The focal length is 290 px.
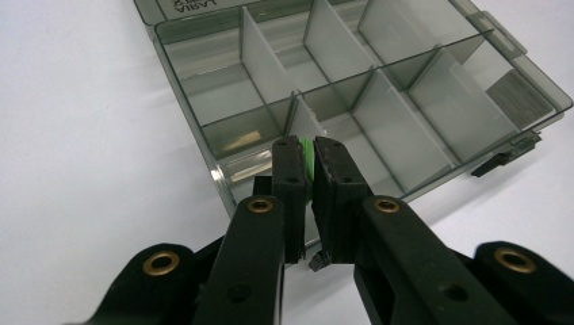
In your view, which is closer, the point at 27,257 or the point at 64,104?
the point at 27,257

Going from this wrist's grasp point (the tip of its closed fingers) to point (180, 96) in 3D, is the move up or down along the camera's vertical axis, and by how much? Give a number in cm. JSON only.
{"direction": "up", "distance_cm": 2.5}

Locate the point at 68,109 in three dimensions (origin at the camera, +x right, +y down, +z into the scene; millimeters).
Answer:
(-123, -30, 164)

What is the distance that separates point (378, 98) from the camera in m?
0.161

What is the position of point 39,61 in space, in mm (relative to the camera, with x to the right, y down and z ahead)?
(-147, -60, 174)

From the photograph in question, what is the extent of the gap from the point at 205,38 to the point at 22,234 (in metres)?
0.135

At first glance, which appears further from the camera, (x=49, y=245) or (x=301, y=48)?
(x=301, y=48)

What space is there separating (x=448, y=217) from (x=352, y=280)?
0.071m

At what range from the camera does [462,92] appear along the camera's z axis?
6.60 inches

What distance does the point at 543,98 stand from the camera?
173 mm

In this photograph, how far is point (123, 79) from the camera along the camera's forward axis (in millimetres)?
177

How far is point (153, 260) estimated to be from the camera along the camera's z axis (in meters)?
0.060

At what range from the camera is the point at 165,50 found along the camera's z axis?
140 millimetres

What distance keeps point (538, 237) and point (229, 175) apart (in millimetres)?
185

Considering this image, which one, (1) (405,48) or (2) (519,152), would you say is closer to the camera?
(2) (519,152)

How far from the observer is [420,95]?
0.640 ft

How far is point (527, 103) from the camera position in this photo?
0.182m

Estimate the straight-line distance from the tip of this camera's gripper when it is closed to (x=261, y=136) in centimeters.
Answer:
5.7

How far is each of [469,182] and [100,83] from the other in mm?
233

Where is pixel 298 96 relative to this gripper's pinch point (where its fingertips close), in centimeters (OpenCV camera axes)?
(0.1, -2.6, 3.1)

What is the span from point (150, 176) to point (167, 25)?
78mm

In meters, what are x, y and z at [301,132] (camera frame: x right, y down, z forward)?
(0.007, -0.016, 0.151)

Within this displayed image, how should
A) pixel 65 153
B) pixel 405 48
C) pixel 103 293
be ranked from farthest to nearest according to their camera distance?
1. pixel 405 48
2. pixel 65 153
3. pixel 103 293

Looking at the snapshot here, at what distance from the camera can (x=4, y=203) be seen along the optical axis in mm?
139

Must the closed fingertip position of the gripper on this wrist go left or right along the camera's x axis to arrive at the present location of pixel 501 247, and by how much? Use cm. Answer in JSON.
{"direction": "right", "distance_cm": 4.0}

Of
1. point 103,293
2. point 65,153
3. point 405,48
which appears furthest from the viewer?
point 405,48

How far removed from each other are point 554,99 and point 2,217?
296 millimetres
